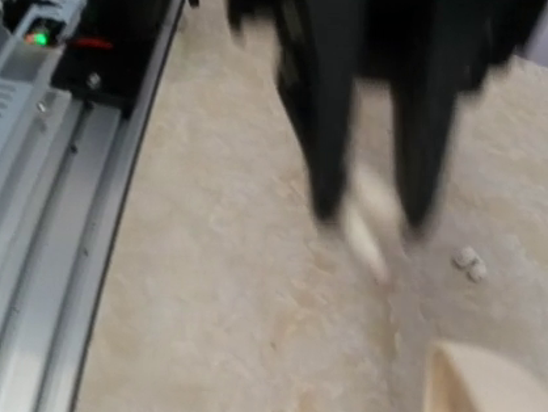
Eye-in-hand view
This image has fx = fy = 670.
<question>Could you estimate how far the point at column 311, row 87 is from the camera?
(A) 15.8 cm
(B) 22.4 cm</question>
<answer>(A) 15.8 cm</answer>
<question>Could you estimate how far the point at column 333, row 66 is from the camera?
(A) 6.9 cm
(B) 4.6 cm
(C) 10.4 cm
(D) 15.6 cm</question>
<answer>(D) 15.6 cm</answer>
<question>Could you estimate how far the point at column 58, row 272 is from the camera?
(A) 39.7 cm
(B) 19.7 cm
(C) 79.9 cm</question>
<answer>(A) 39.7 cm</answer>
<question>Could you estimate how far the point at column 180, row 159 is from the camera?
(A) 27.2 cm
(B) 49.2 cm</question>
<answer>(B) 49.2 cm</answer>
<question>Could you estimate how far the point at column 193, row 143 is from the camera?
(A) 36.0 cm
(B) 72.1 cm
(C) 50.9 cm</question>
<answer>(C) 50.9 cm</answer>
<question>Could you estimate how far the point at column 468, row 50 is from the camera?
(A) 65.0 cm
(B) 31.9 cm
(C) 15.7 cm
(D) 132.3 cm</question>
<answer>(C) 15.7 cm</answer>
